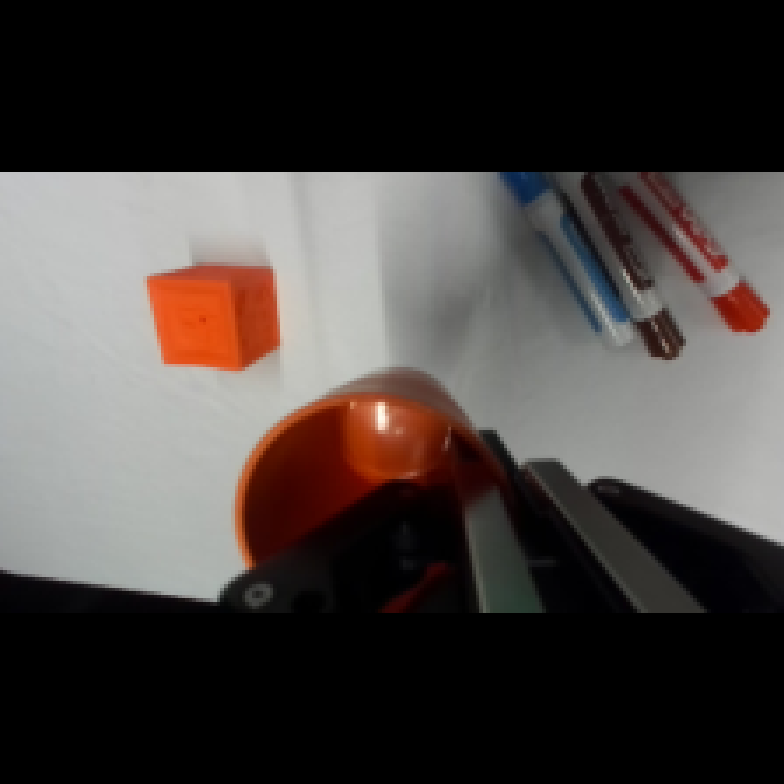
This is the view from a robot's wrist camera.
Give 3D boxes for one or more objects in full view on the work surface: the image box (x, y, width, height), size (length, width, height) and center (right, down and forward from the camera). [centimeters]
1. orange cube: [147, 266, 133, 105], [5.8, 5.7, 5.2], [-11.0, -5.2, 27.8] cm

